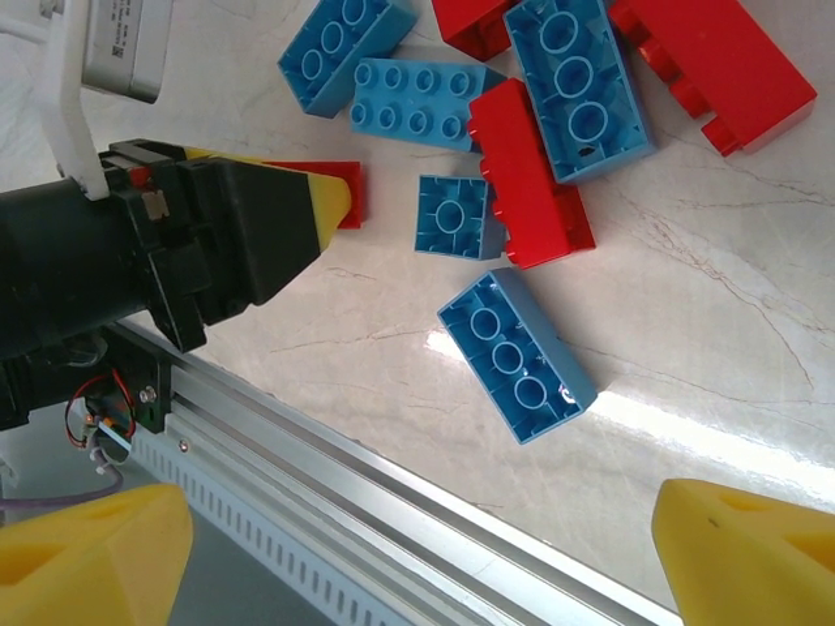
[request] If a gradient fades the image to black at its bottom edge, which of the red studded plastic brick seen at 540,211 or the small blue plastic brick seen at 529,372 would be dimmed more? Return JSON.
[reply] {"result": "the small blue plastic brick"}
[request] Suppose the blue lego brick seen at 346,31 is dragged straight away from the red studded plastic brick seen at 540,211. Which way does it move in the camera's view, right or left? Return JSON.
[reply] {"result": "left"}
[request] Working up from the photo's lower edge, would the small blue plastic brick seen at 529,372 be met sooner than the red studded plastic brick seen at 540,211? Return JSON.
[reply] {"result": "yes"}
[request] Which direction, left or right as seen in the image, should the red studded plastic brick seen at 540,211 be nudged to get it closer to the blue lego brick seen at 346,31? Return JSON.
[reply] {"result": "left"}
